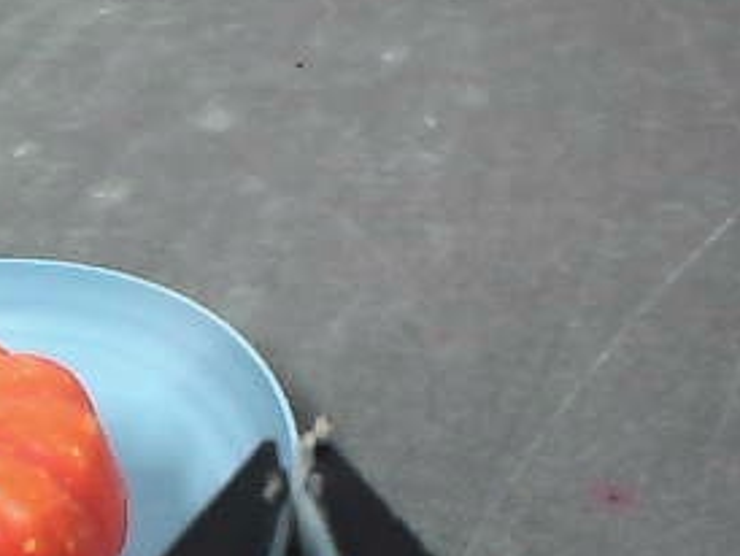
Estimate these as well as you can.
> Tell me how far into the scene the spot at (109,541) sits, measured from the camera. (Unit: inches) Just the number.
10.0
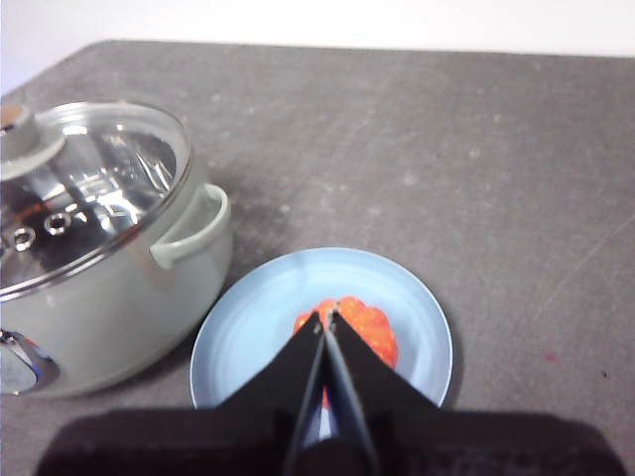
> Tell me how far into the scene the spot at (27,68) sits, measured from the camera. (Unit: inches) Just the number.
42.2
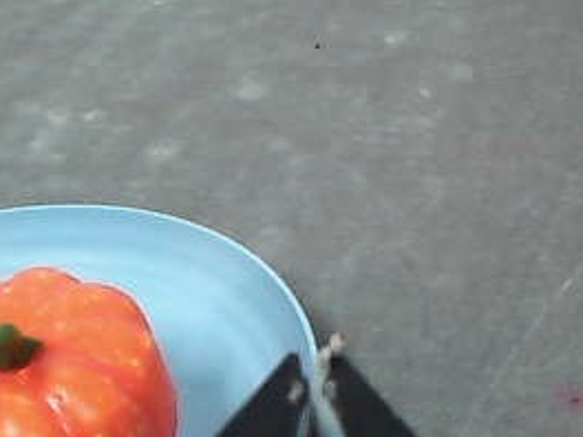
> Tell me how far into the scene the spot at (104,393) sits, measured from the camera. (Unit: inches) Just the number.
9.4
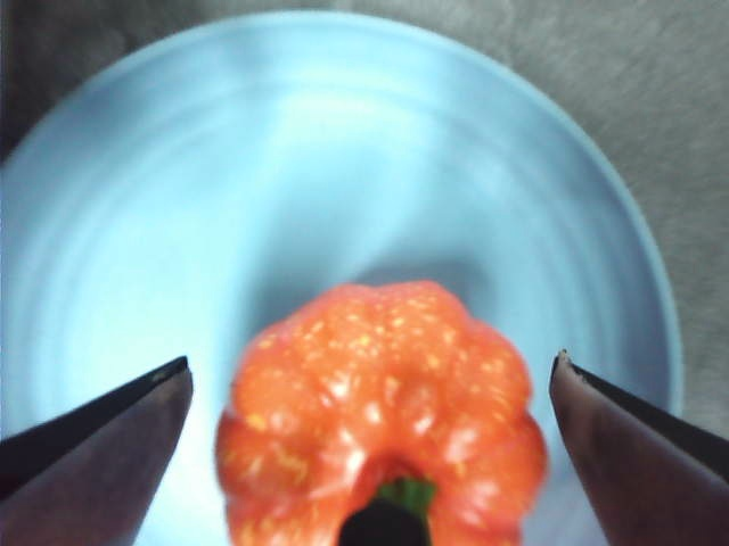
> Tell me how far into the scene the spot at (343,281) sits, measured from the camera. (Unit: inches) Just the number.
6.5
